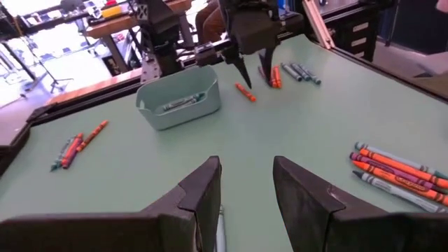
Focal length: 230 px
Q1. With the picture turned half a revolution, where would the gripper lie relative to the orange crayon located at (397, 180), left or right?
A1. right

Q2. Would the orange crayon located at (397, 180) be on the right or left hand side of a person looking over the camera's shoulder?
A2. right

